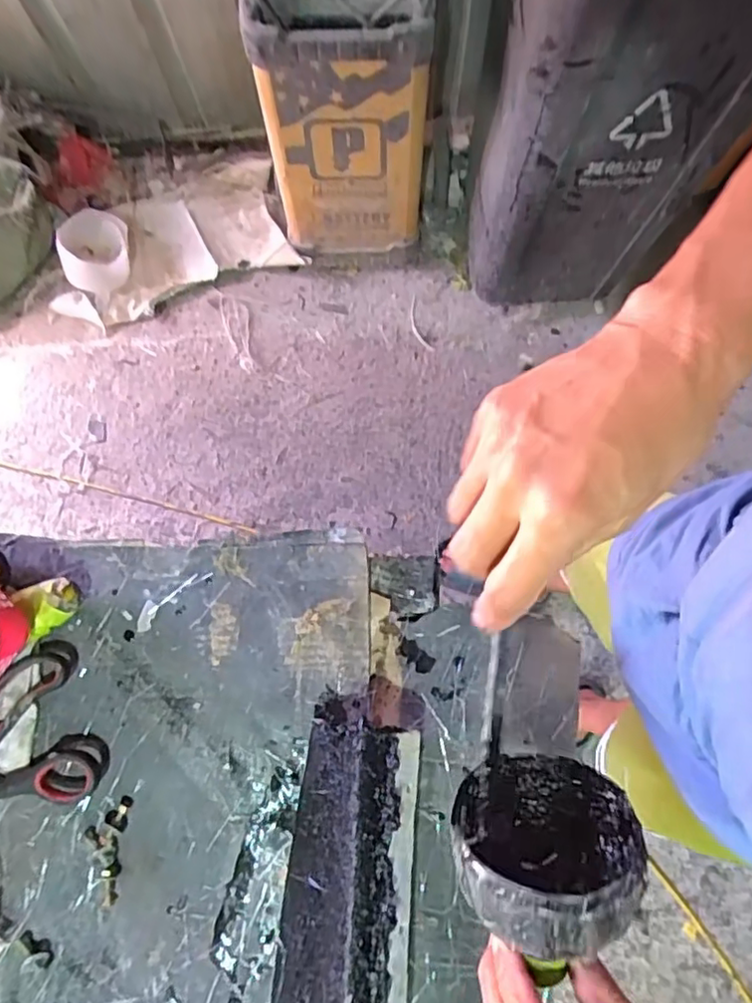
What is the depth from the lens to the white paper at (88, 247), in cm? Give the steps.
Opposite edges: (95, 209), (95, 296)
Physical size parallel to the image plane ≈ 19.9 cm
Apparent size = 296 - 209 = 87 px
Focal length ≈ 610 px
Depth = focal length · physical size / apparent size = 610 · 19.9 / 87 = 139.5 cm
